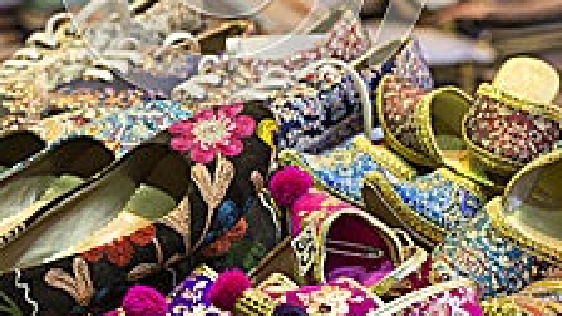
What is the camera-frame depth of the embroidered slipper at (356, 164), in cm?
154.3
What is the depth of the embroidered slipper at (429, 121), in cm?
161.9
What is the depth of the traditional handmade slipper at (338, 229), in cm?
140.3
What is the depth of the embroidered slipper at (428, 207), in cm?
149.1
